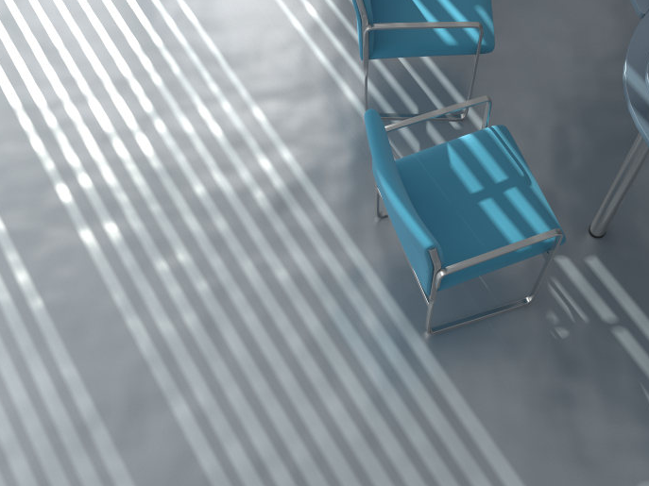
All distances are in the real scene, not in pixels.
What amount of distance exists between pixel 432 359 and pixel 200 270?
35.1 inches

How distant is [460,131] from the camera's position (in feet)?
10.7

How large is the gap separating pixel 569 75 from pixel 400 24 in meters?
0.91

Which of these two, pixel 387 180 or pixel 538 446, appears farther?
pixel 538 446

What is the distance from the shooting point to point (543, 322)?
2906 millimetres

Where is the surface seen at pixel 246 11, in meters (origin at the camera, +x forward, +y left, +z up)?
(3.59, 0.33, 0.98)

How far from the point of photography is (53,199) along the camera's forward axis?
3.21m

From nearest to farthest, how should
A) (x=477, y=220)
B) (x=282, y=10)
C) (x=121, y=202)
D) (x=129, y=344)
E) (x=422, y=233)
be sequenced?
(x=422, y=233)
(x=477, y=220)
(x=129, y=344)
(x=121, y=202)
(x=282, y=10)

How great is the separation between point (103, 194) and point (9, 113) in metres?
0.57

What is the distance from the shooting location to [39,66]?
3.50 meters

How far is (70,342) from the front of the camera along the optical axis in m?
2.95

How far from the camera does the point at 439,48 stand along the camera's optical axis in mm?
2966

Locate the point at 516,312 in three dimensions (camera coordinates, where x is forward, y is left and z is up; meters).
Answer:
(2.93, -0.68, -0.25)

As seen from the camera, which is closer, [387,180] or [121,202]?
[387,180]

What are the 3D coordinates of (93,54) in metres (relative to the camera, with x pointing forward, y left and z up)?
(3.52, 0.96, 0.78)

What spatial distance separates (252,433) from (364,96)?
1.41 meters

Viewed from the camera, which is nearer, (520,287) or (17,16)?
(520,287)

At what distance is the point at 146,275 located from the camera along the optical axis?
3056 mm

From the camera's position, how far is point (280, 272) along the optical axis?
3.04 meters

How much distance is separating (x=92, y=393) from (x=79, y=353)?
0.16m

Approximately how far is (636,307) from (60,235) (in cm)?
210

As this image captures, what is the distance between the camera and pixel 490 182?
2702 millimetres

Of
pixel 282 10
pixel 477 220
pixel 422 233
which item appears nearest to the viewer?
pixel 422 233
